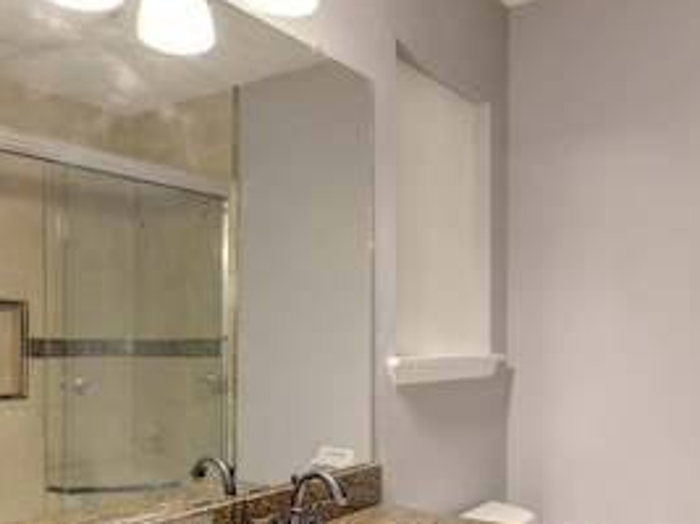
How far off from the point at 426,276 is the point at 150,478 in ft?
3.75

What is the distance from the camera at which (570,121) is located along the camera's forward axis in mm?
2403

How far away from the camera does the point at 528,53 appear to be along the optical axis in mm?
2543

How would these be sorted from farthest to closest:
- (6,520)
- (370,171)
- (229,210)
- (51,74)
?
(370,171) → (229,210) → (51,74) → (6,520)

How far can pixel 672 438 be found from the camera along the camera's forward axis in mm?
2052

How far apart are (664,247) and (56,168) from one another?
1734 mm

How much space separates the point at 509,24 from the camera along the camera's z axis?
2604 millimetres

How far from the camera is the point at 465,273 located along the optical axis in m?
2.38

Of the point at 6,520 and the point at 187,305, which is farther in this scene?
the point at 187,305

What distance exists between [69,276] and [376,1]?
3.80 ft

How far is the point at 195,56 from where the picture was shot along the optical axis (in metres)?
1.46

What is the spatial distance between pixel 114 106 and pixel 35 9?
0.18 meters

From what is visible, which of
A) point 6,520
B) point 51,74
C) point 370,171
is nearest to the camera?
point 6,520

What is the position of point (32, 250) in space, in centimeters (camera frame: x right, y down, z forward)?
(-48, -1, 111)

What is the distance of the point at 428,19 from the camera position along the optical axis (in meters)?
2.15

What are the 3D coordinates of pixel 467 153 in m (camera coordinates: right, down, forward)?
(0.41, -0.35, 2.45)

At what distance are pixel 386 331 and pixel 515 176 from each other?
0.97 metres

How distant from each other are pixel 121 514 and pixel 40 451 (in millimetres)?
188

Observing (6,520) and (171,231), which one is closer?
(6,520)

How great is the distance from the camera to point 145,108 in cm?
137

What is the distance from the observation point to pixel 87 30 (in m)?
1.28

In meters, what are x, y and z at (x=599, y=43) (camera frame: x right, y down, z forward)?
(0.82, -0.70, 2.38)

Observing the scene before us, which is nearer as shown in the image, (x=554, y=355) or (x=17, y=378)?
(x=17, y=378)
